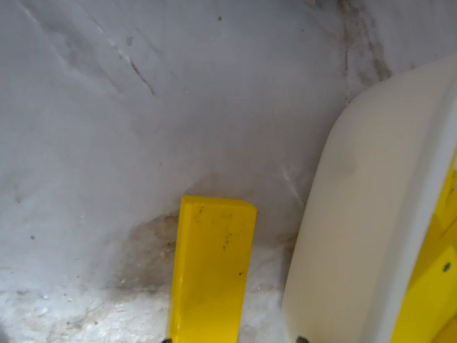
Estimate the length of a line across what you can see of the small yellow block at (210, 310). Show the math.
Real size ≈ 2.9 cm
Edge pixels: (170, 305), (241, 314)
Size in pixels = √((241 - 170)² + (314 - 305)²) = 72 px
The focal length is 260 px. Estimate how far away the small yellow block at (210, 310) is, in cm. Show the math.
Distance = focal length · real size / size in pixels = 260 · 2.9 / 72 = 10.5 cm
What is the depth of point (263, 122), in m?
0.12
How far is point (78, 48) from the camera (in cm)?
9.0
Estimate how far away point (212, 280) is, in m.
0.10
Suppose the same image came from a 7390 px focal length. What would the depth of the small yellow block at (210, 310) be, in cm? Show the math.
Distance = focal length · real size / size in pixels = 7390 · 2.9 / 72 = 297.7 cm
